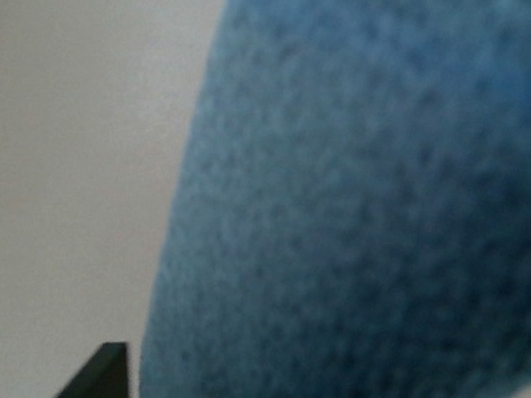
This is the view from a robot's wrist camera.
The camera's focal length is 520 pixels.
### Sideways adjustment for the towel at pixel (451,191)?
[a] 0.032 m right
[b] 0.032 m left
[a] 0.032 m right

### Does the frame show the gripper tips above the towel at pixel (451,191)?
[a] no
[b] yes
[a] no

